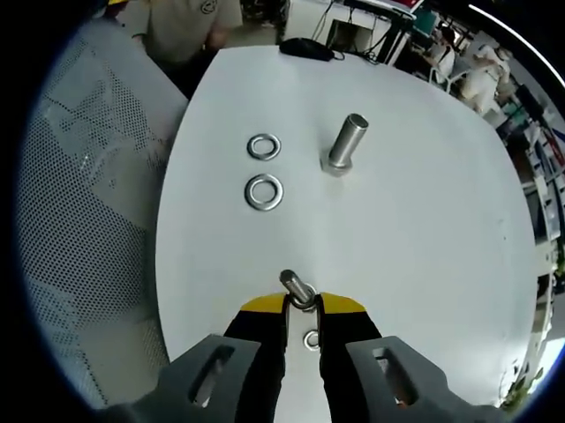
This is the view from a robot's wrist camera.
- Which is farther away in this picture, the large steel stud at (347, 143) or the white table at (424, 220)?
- It's the white table.
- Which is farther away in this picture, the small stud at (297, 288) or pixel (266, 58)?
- It's pixel (266, 58).
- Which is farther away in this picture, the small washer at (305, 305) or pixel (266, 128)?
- It's pixel (266, 128).
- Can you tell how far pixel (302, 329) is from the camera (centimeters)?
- About 13.7 cm.
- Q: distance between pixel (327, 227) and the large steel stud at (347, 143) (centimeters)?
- They're about 7.8 cm apart.
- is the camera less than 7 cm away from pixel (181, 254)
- no
